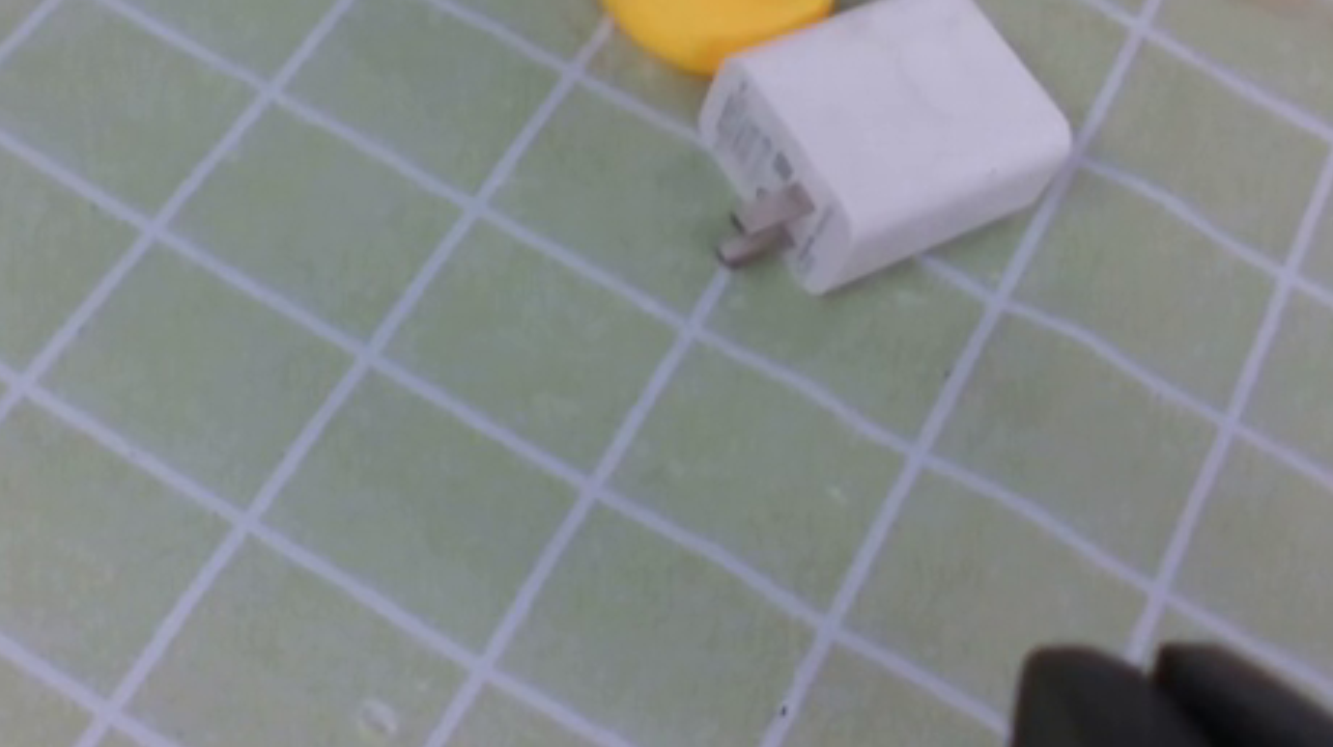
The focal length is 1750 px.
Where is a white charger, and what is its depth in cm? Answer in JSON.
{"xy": [888, 128], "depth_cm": 34.4}
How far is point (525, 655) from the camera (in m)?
0.313
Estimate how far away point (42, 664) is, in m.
0.303
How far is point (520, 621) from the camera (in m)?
0.316
